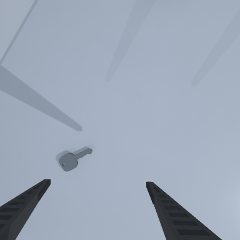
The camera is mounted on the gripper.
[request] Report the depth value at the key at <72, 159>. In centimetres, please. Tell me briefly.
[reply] Relative to the camera, the key at <72, 159> sits at a depth of 19.6 centimetres.
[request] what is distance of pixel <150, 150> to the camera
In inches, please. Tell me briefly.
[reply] Pixel <150, 150> sits 8.0 inches from the camera.
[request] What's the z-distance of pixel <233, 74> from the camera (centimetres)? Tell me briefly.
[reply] Relative to the camera, pixel <233, 74> sits at a depth of 19.9 centimetres.
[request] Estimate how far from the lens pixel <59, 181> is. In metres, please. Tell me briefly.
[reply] Seen from the camera, pixel <59, 181> lies at a depth of 0.201 metres.
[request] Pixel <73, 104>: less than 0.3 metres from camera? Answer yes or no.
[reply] yes
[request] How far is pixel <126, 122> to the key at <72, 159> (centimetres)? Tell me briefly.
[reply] A straight line from pixel <126, 122> to the key at <72, 159> would be 7.5 centimetres long.
